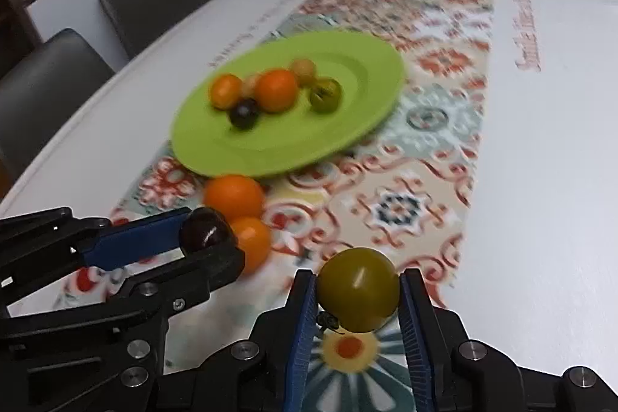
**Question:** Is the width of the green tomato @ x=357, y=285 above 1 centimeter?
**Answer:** Yes.

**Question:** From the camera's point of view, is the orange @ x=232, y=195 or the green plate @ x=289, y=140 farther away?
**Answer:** green plate

